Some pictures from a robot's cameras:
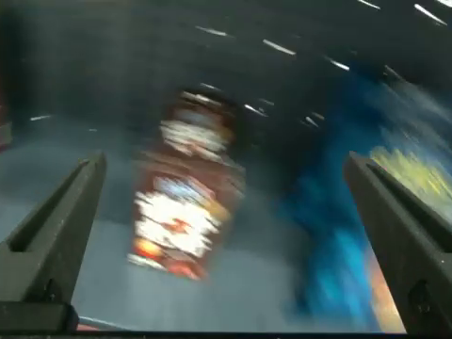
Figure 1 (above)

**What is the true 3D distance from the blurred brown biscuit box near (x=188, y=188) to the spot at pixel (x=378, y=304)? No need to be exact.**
9 inches

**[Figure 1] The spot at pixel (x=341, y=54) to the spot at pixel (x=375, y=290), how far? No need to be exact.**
12 inches

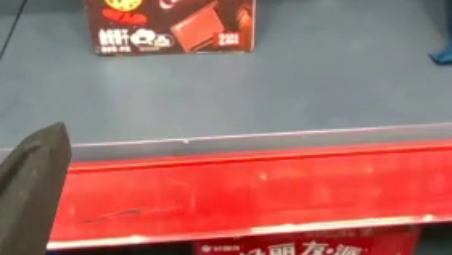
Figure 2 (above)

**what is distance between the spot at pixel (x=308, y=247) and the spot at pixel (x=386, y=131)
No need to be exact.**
16 inches

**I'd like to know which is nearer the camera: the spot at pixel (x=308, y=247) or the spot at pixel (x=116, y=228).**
the spot at pixel (x=116, y=228)

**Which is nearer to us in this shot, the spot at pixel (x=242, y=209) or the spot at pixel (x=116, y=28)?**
the spot at pixel (x=242, y=209)

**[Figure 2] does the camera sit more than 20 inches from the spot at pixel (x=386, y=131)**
no

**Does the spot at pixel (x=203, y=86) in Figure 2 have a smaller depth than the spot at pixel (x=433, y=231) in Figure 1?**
no

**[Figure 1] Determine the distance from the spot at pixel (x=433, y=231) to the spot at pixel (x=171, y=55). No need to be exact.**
16 inches

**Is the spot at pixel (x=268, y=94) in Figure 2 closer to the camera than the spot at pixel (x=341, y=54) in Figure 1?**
yes

